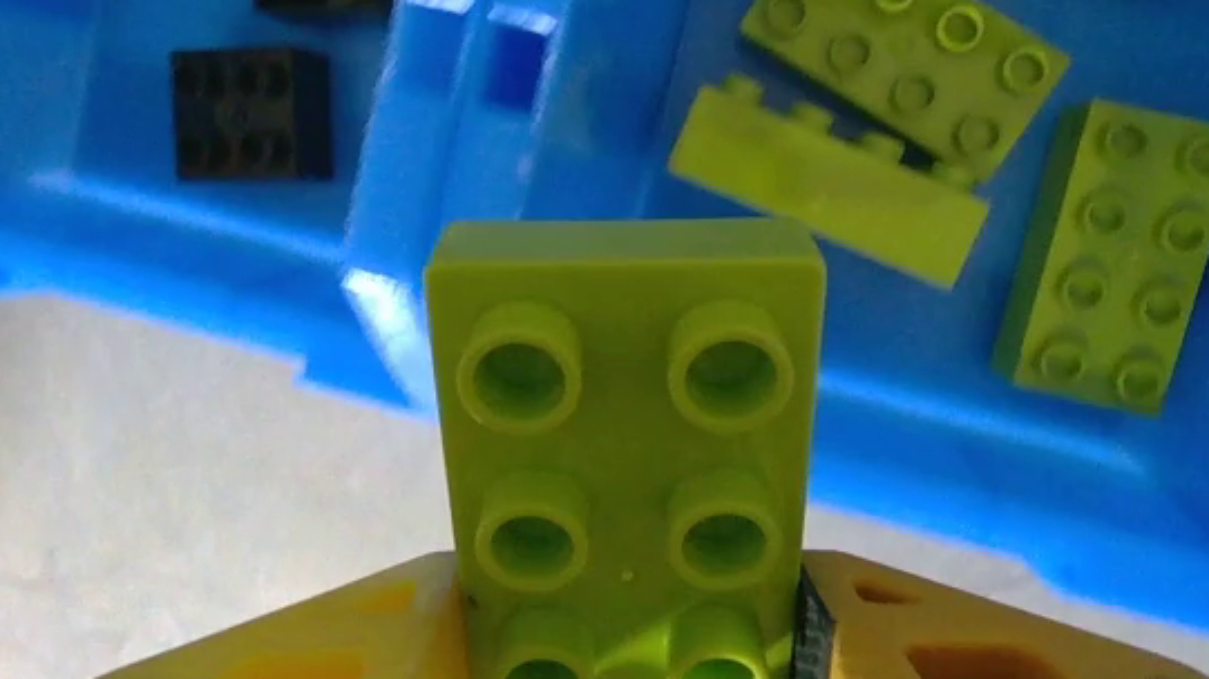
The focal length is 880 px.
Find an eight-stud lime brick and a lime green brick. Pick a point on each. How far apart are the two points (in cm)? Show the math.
Eight-stud lime brick: at (910, 220), depth ≈ 17.7 cm
Lime green brick: at (626, 365), depth ≈ 7.4 cm
Offset in the image plane ≈ 6.1 cm
Depth offset = 17.7 - 7.4 = 10.3 cm
Total distance = sqrt(offset in the image plane^2 + depth offset^2) = sqrt(6.1^2 + 10.3^2) = 12.0 cm
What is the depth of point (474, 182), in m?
0.109
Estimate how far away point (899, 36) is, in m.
0.185
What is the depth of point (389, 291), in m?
0.113
